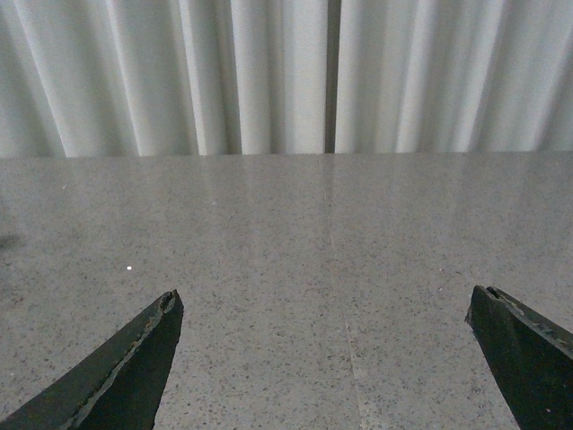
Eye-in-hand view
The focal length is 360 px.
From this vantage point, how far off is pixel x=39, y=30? I'd estimate 57.6 cm.
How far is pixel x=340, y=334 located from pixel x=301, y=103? About 47.2 cm.
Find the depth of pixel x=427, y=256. Estimated at 38.5 cm.
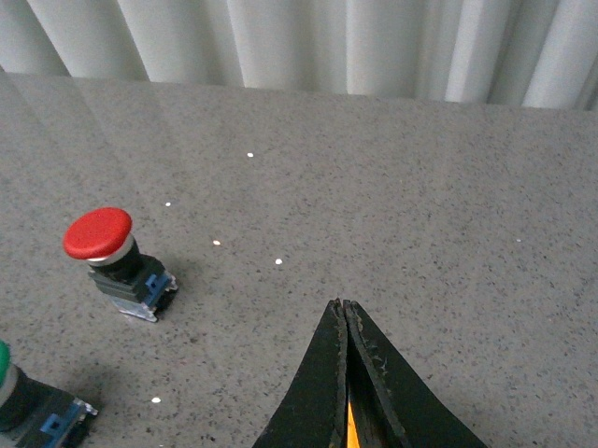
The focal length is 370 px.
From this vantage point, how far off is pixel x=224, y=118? I'd estimate 44.0 cm.
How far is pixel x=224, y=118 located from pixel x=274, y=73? About 9.8 cm.
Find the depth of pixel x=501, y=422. Estimated at 18.9 cm.
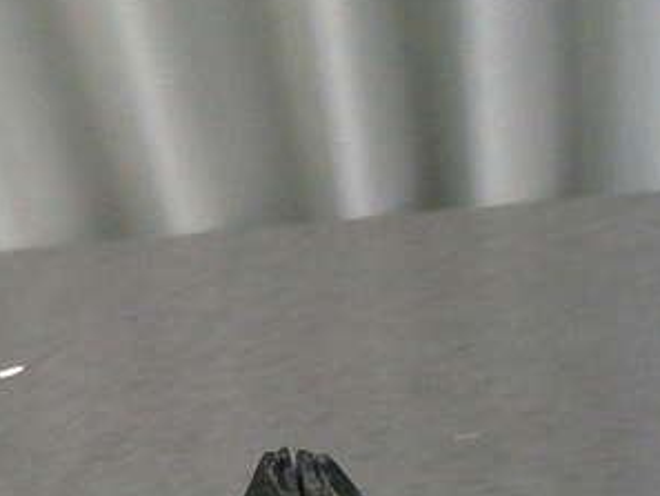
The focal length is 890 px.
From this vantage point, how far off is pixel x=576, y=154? I'd estimate 54.3 cm.
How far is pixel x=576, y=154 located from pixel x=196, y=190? About 22.7 cm.
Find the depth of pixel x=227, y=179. Estimated at 56.4 cm.
